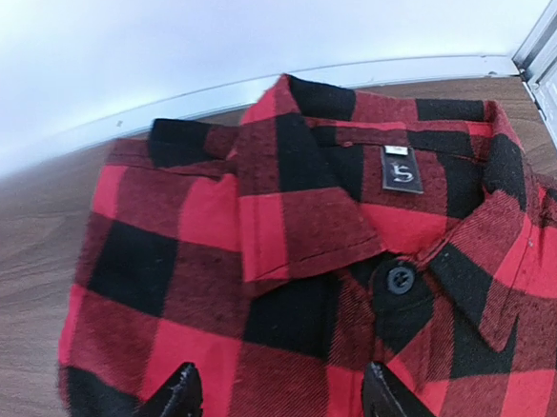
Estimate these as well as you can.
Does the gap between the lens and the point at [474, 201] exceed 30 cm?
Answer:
no
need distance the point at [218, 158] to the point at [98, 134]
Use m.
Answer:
The distance is about 0.120 m.
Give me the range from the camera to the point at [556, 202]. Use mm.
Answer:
Roughly 131 mm.
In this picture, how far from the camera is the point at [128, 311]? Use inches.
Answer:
The camera is 5.0 in from the point at [128, 311].
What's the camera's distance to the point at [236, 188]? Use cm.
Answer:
Close to 14.6 cm.
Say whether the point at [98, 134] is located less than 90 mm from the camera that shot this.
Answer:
no
